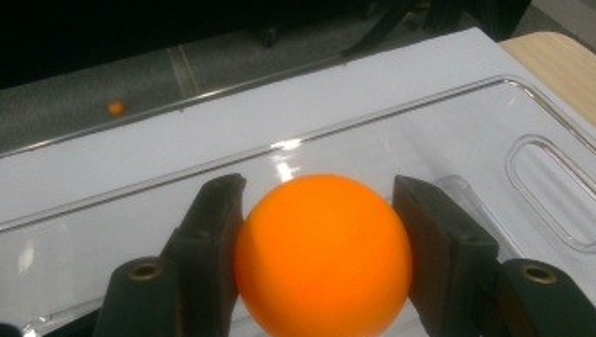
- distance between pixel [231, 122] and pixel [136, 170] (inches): 2.7
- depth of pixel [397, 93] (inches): 11.1
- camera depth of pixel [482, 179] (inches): 8.8
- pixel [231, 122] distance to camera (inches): 10.3
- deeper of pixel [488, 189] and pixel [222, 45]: pixel [222, 45]
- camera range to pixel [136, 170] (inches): 9.2
